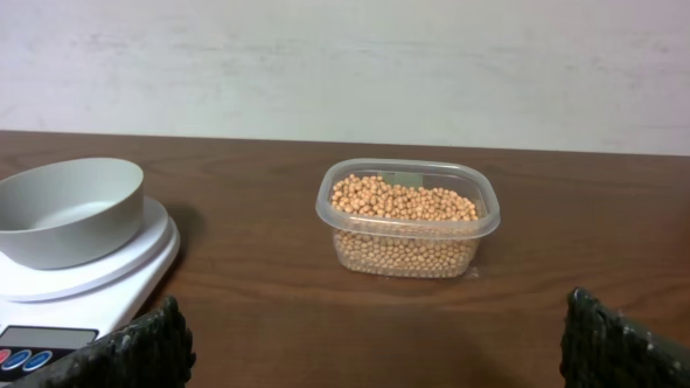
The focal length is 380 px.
**how much left or right till im lined up with the smooth pale bowl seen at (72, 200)
Use a full sentence.**
In the left-right direction, the smooth pale bowl is displaced from the claw by 278 mm left.

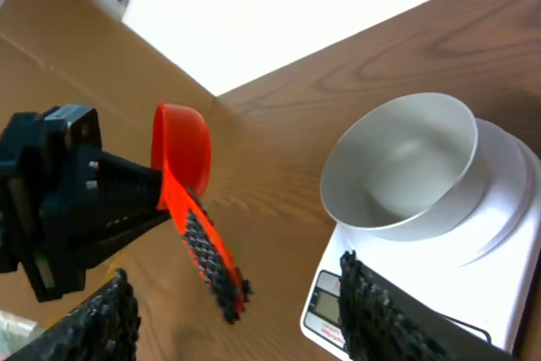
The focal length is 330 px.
**how much left or right till im lined up with the scale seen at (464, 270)
Use a full sentence.**
In the left-right direction, the scale is displaced from the claw by 160 mm right.

